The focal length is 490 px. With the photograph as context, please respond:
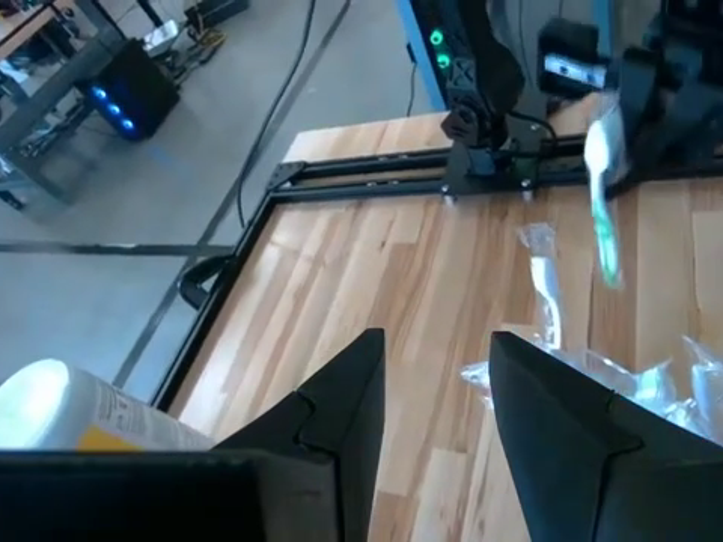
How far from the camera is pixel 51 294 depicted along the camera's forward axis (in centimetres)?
268.2

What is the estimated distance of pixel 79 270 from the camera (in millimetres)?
2722

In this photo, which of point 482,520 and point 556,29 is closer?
point 556,29

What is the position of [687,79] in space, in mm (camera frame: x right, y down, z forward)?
(187, -110, 267)

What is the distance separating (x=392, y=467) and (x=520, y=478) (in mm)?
423

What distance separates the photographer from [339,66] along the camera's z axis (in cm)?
294.2

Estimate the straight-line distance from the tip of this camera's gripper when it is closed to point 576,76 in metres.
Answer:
0.289

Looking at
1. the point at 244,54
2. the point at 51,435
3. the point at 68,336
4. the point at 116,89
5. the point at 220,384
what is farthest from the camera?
the point at 244,54

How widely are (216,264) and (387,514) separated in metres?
0.444

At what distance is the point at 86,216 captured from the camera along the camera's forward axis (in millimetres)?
3047

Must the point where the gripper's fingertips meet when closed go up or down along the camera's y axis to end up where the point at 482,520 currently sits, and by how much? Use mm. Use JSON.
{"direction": "down", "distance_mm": 198}

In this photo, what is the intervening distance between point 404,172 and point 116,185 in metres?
2.912

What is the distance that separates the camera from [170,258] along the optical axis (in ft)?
8.020

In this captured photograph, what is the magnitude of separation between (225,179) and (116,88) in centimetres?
112.1

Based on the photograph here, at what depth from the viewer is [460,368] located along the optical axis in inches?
20.17

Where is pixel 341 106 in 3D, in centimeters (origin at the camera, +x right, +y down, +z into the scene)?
(-10.7, -89.4, 266.0)

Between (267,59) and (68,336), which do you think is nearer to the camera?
(68,336)

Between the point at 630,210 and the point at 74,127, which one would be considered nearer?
the point at 630,210

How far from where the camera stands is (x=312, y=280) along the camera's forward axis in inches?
26.88

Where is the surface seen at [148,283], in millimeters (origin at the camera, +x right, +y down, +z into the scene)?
(-1015, 62, 2389)

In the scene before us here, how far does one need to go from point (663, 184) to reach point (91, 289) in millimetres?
2666

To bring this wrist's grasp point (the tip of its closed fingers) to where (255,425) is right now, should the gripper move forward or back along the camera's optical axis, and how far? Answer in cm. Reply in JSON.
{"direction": "back", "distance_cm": 4.3}

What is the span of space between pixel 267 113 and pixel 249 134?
187 millimetres

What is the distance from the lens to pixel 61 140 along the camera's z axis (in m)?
3.351

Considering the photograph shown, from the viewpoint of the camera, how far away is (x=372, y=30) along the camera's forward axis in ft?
10.015

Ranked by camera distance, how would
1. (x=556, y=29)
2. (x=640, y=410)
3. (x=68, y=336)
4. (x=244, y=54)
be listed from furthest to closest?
(x=244, y=54) → (x=68, y=336) → (x=556, y=29) → (x=640, y=410)

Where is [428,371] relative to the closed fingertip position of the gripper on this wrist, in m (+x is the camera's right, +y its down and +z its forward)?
(0.056, 0.089, 0.417)
